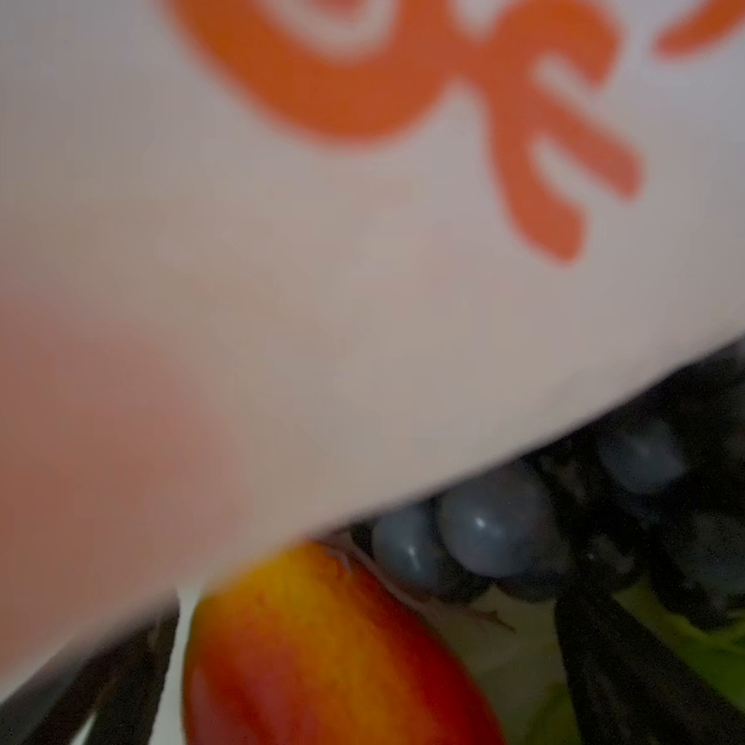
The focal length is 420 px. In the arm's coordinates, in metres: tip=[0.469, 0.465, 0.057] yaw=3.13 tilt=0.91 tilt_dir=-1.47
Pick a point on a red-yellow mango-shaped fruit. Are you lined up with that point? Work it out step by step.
Red-yellow mango-shaped fruit: pixel (325, 665)
Where the gripper would land if lowered vertically: (369, 602)
Gap right in the image ≈ -0.005 m
Gap up in the image ≈ -0.008 m
Image right, in the arm's axes = (cos(yaw), sin(yaw)) = (cos(3.13), sin(3.13)) = (-1.000, 0.012)
Image up, in the arm's axes = (-sin(yaw), cos(yaw)) = (-0.012, -1.000)
Move = gap right * image right + gap up * image up = -0.005 * (-1.000, 0.012) + (-0.008) * (-0.012, -1.000) = (0.005, 0.008) m
New position = tip + move = (0.469, 0.465) + (0.005, 0.008) = (0.474, 0.473) m
Distance to move = sqrt(0.005^2 + 0.008^2) = 0.009 m
Lined up (within 0.02 m)? 0.009 < 0.02, so yes
